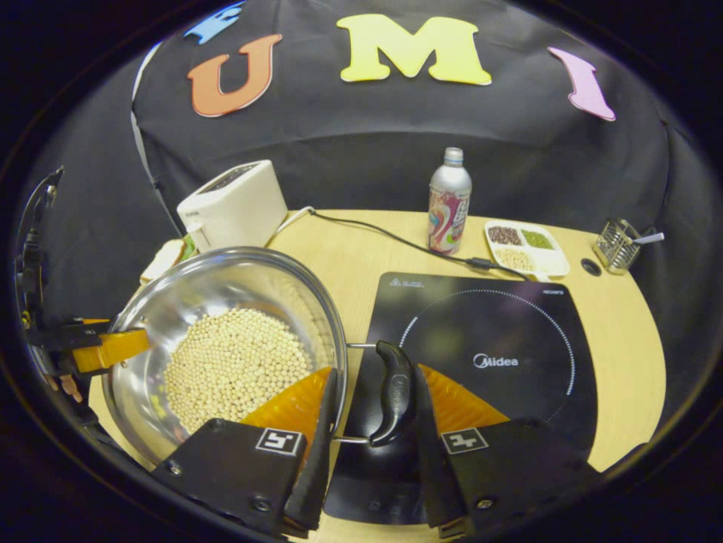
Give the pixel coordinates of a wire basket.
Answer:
[618, 245]

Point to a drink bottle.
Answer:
(449, 200)

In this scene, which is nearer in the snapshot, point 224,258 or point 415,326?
point 224,258

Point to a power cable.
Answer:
(404, 241)

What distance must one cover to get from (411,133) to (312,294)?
522 millimetres

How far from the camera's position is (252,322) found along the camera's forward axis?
237mm

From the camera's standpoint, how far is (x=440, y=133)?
1.564ft

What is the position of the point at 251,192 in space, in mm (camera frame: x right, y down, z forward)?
(-208, -170, 410)

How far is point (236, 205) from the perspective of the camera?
1.213 feet

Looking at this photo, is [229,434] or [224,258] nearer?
[229,434]

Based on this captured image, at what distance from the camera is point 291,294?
0.219 meters

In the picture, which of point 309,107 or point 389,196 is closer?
point 309,107

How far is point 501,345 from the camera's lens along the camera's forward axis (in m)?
0.221

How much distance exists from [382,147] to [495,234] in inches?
14.06

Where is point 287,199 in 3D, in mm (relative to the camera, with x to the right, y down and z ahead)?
(-226, -247, 691)

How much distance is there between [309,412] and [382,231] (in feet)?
1.418

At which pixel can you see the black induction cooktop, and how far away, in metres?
(489, 354), 0.216 metres

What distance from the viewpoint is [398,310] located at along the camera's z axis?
279 mm

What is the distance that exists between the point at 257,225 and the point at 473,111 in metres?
0.565

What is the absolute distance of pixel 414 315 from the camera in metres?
0.271

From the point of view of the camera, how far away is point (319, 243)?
48.1cm

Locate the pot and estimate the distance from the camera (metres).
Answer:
[210, 294], 0.242 metres
